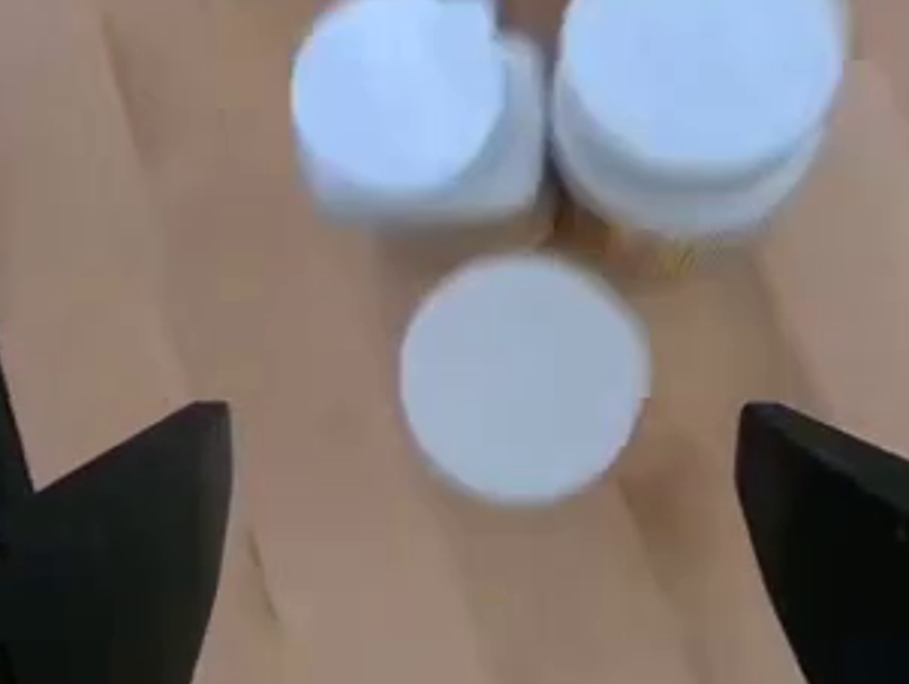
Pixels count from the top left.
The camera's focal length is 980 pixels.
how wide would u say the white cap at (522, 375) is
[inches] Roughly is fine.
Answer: approx. 2 in
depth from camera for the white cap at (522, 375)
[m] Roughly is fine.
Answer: approx. 0.18 m
